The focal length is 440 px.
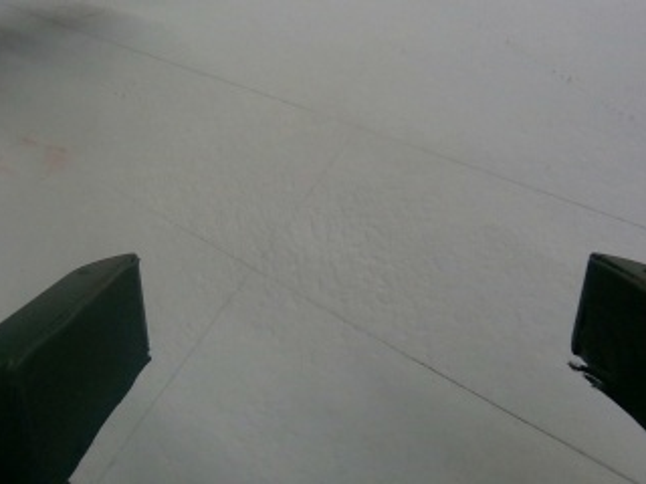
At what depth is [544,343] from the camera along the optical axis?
0.17 m

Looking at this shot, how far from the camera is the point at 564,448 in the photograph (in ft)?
0.49

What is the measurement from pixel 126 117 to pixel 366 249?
0.17 m

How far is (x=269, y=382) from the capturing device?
17.4 centimetres

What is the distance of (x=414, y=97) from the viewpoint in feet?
0.77

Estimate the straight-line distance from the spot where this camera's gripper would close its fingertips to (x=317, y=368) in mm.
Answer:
76

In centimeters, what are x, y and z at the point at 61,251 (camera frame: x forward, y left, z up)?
(22.3, 13.4, -0.5)

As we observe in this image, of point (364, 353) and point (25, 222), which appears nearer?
point (364, 353)

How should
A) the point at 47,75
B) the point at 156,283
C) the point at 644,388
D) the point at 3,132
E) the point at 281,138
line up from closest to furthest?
1. the point at 644,388
2. the point at 156,283
3. the point at 281,138
4. the point at 3,132
5. the point at 47,75

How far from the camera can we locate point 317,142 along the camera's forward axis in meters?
0.23

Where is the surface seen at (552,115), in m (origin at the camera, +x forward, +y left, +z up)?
(0.214, -0.112, 0.062)

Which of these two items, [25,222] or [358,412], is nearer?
[358,412]

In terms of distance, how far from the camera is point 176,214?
222 mm

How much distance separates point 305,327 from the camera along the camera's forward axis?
0.598ft

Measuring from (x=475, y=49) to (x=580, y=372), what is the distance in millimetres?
176

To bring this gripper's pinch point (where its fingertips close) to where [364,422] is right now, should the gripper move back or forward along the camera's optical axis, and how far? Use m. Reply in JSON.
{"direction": "forward", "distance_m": 0.049}

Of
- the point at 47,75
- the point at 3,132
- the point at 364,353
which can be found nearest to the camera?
the point at 364,353

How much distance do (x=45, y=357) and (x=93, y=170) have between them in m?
0.21

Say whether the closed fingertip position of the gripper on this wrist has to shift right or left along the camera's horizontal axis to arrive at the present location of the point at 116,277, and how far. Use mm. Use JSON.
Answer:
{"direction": "left", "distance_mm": 45}

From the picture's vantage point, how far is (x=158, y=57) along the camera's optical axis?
0.943ft

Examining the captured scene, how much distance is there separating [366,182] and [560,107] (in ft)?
0.34

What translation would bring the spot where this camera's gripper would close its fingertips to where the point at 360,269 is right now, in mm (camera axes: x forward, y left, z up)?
(78, -9, -5)

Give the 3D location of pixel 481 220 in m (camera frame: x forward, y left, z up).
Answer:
(0.193, -0.069, 0.009)

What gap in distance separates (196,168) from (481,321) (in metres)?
0.16

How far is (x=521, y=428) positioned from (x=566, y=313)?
0.05 metres

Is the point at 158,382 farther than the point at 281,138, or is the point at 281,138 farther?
the point at 281,138

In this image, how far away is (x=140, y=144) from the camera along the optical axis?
25.1 cm
